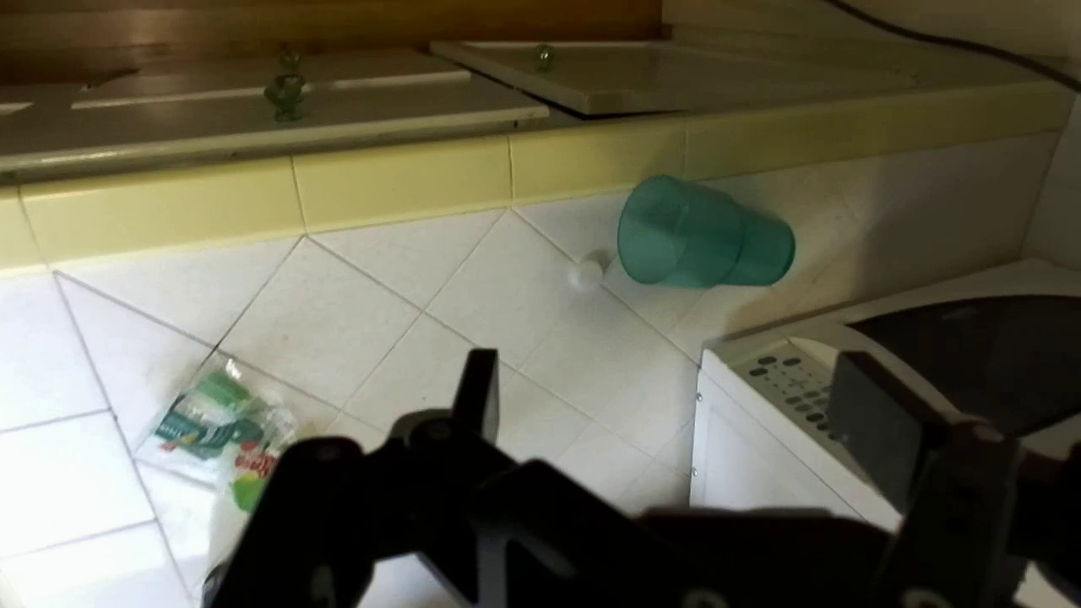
- The length of the cup at x=705, y=236 is what?
- 154mm.
- Hey, how wide's the cup at x=705, y=236?
- 81mm.
- Which has the larger distance to the camera, the cup at x=705, y=236 or the microwave at x=768, y=473?
- The microwave.
- How long would a straight line from the microwave at x=768, y=473 to the cup at x=705, y=236 be?
- 229mm.
